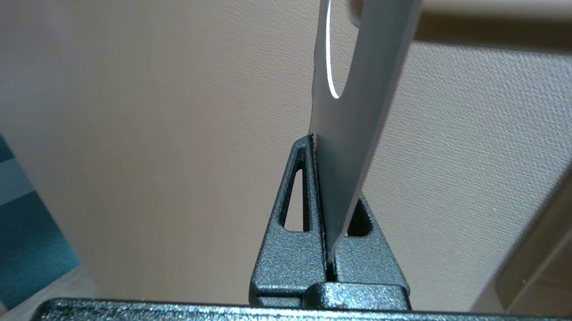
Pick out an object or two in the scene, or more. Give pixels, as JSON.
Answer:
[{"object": "door handle", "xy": [491, 7]}]

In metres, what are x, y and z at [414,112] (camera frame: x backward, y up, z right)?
(-0.150, 0.026, 0.067)

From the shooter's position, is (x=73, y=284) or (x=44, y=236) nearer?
(x=73, y=284)

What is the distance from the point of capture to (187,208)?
0.33 m

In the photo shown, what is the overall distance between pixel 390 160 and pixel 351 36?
7.3cm

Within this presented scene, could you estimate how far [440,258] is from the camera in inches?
7.25

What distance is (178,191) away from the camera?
1.047ft

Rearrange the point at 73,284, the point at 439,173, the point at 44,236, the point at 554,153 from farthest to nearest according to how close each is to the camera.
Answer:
the point at 44,236 → the point at 73,284 → the point at 439,173 → the point at 554,153

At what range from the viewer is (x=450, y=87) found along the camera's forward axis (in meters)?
0.14

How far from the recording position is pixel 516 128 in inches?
5.12

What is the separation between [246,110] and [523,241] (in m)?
0.18

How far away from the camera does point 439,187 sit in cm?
16.2

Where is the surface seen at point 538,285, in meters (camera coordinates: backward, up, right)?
(-0.140, -0.061, 0.123)

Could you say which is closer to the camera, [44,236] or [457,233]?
[457,233]

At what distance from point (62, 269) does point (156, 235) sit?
1.03 m

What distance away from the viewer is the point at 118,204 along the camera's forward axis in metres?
0.44

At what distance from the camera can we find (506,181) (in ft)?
0.47
